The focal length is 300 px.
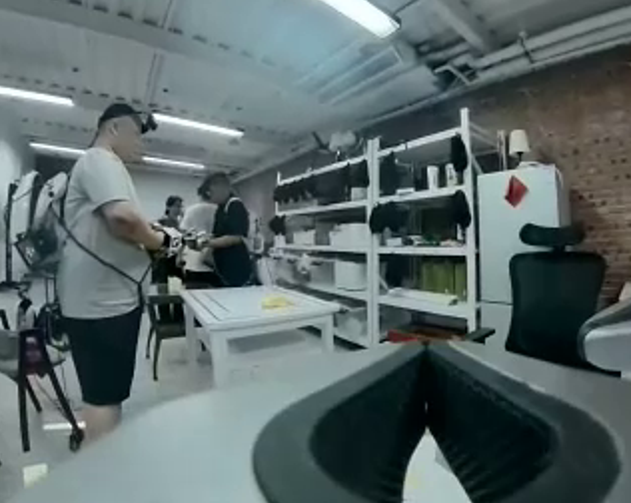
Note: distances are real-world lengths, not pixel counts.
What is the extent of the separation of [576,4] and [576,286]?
7.298ft

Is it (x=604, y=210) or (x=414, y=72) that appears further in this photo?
(x=414, y=72)

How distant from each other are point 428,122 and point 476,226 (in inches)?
63.22

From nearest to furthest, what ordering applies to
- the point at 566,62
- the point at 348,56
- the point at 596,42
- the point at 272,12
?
the point at 596,42 < the point at 566,62 < the point at 272,12 < the point at 348,56

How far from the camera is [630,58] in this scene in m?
1.067

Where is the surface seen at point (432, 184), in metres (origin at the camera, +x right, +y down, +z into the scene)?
(0.854, -0.494, 2.088)

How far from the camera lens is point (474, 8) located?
5.424 feet

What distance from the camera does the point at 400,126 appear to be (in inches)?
125.05

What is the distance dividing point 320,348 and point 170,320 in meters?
1.845

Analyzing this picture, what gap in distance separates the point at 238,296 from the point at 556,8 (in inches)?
121.59

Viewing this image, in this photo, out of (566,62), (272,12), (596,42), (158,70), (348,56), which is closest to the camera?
(596,42)

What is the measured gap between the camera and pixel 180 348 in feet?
10.190

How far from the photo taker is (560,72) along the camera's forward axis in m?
1.568

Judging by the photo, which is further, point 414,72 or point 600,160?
point 414,72

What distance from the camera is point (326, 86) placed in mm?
2976

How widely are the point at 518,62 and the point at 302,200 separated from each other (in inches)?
111.89

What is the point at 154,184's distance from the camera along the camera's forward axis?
5712 millimetres

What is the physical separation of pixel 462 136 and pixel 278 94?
8.860 feet

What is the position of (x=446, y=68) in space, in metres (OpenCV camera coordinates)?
(1.038, -1.573, 2.092)

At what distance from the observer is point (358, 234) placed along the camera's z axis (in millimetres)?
2795

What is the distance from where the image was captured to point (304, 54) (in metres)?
2.738

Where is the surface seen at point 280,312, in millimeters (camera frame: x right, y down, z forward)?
(-157, 268, 1402)
